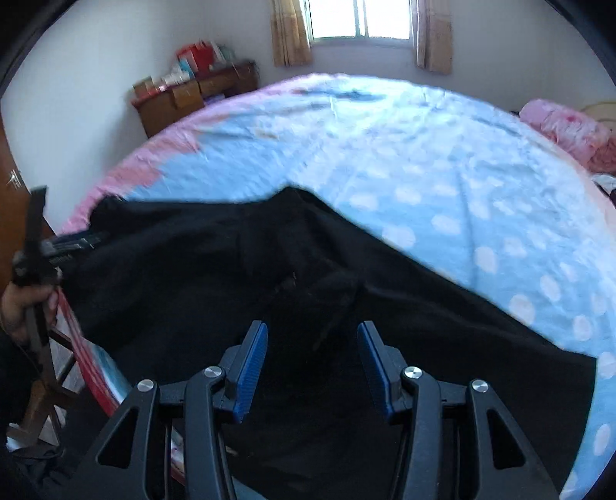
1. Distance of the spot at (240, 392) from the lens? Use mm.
69 mm
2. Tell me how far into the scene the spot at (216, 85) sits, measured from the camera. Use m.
1.573 m
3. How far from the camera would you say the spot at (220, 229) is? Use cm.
20.3 cm
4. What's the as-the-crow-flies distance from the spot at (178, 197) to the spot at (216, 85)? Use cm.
210.2 cm
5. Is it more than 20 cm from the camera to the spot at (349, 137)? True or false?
True
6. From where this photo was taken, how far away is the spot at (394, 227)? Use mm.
210 mm
